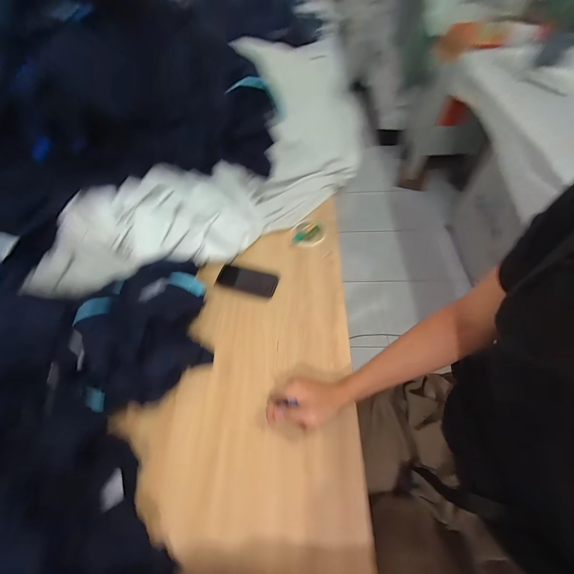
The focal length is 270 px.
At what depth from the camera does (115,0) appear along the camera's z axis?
0.551m

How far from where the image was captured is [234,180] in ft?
2.506

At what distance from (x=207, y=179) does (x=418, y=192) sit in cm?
181.2

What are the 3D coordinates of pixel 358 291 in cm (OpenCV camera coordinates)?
(40.9, 2.6, 156.2)

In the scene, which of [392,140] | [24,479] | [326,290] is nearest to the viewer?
[24,479]

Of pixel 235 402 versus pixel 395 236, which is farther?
pixel 395 236

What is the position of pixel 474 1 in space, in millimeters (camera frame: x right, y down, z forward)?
(932, -1416, 1346)

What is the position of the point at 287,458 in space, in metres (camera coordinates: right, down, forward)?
(0.001, 0.333, 0.527)

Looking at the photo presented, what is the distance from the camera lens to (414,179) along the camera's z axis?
2.105 metres

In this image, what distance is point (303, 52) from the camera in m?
1.337

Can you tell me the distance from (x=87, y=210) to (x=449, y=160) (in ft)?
7.715

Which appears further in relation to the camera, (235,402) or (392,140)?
(392,140)

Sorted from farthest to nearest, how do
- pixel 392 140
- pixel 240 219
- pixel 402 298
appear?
pixel 392 140
pixel 402 298
pixel 240 219

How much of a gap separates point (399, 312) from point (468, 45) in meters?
1.646

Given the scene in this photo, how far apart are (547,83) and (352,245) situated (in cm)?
103.6

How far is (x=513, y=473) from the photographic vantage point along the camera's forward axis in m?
0.487

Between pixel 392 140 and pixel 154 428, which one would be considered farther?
pixel 392 140

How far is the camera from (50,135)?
545 millimetres

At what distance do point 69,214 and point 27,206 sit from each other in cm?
13.9

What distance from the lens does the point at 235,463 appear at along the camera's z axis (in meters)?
0.521

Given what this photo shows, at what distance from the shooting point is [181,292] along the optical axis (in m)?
0.610

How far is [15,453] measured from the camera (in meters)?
0.354

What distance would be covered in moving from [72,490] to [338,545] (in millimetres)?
402
